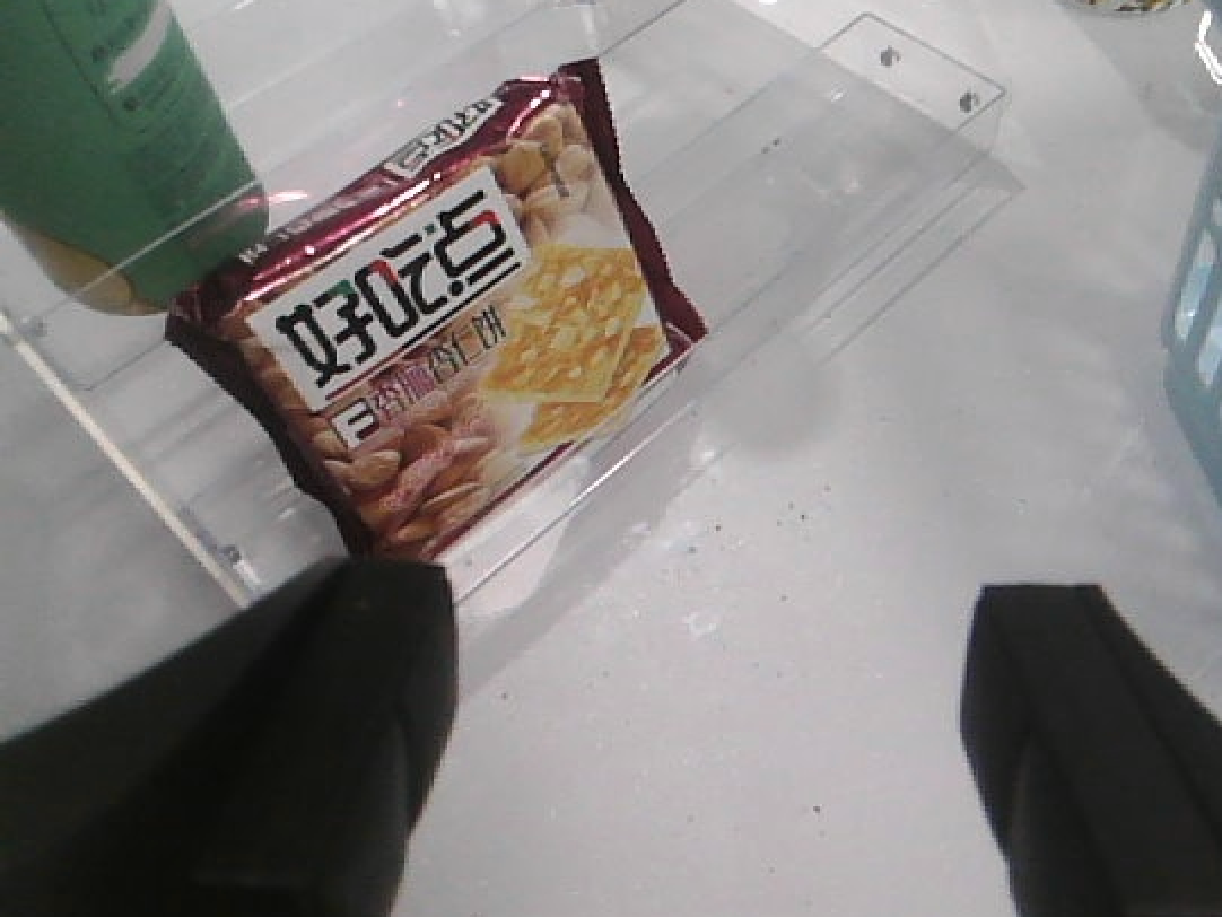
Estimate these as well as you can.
- the maroon-edged cracker packet width estimate (centimetres): 13.6
- depth of the maroon-edged cracker packet (centimetres): 33.3
